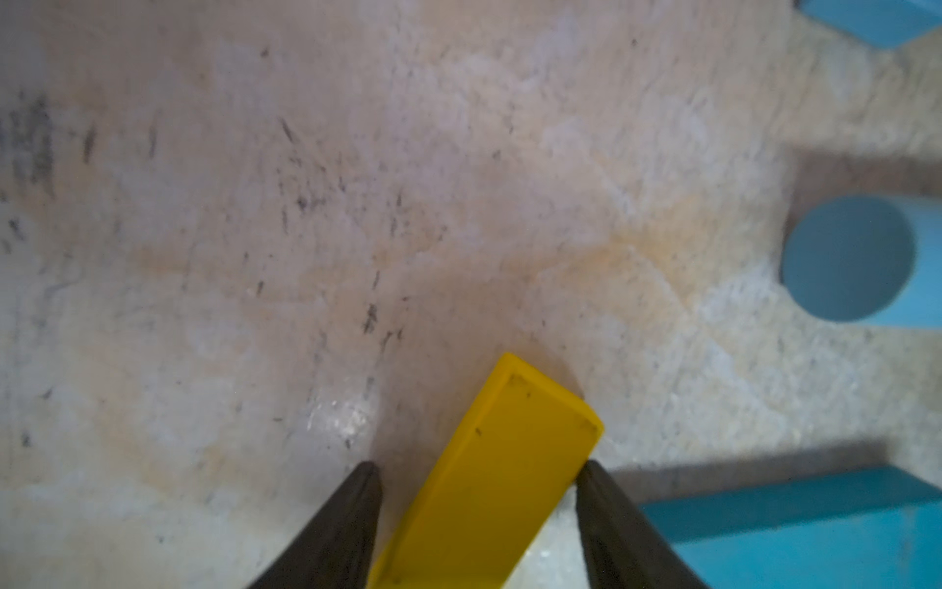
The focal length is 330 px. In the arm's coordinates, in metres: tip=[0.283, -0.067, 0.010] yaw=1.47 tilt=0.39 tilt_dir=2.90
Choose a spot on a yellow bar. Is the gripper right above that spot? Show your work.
Yellow bar: at (514, 438)
Going straight down, the gripper lands at: (476, 478)
Offset right in the image ≈ 0.010 m
Offset up in the image ≈ 0.015 m
Image right, in the arm's axes = (cos(yaw), sin(yaw)) = (cos(1.47), sin(1.47)) = (0.101, 0.995)
Image up, in the arm's axes = (-sin(yaw), cos(yaw)) = (-0.995, 0.101)
Move = offset right × image right + offset up × image up = 0.010 × (0.101, 0.995) + 0.015 × (-0.995, 0.101) = (-0.014, 0.011) m
Target = tip + move = (0.283, -0.067) + (-0.014, 0.011) = (0.269, -0.056) m
Distance to move = √((-0.014)² + 0.011²) = 0.018 m
Lined up (within 0.02 m)? 0.018 < 0.02, so yes
